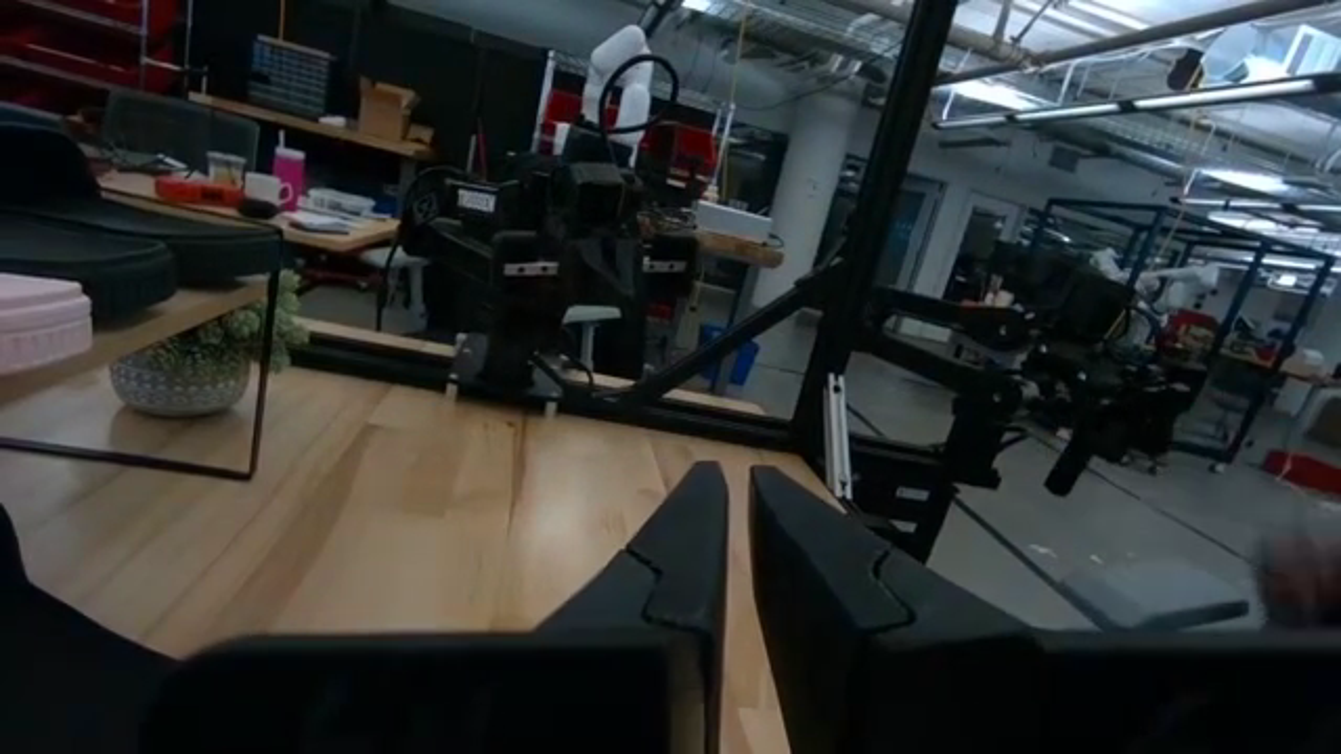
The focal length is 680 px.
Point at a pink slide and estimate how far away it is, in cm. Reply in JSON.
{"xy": [45, 304], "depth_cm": 22.2}
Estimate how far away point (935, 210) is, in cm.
498.9
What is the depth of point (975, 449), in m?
0.889
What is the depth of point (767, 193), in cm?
514.9
